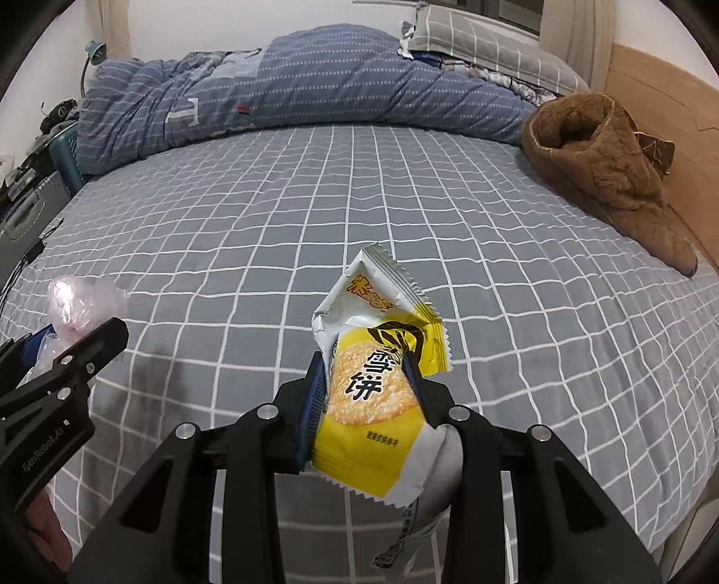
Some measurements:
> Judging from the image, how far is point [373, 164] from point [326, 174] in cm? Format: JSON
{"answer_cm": 9.6}
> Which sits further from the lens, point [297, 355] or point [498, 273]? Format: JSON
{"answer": "point [498, 273]"}
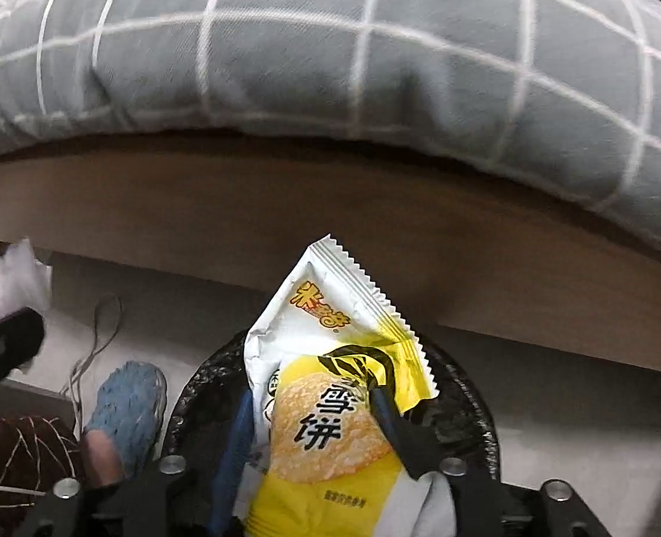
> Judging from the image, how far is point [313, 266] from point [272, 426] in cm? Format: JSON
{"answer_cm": 4.9}
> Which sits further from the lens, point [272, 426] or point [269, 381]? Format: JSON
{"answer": "point [269, 381]"}
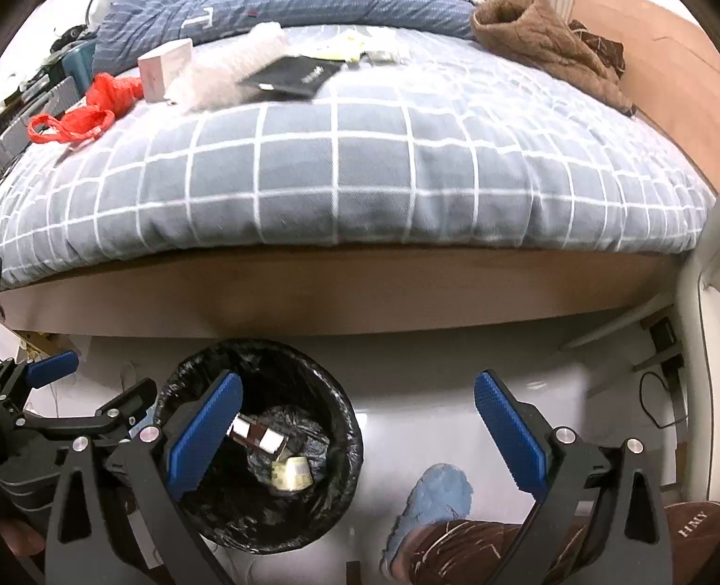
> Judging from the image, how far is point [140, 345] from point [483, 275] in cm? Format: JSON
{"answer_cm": 78.7}
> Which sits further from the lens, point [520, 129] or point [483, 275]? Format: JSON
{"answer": "point [483, 275]"}
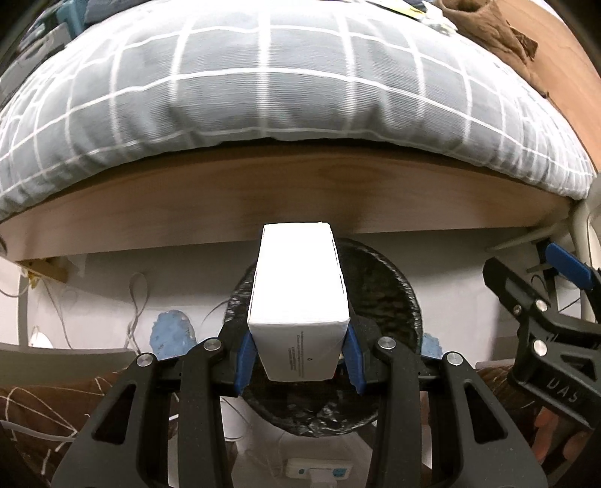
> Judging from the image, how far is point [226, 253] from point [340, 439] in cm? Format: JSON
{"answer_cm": 56.5}
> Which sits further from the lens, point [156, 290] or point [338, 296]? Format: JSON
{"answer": "point [156, 290]"}
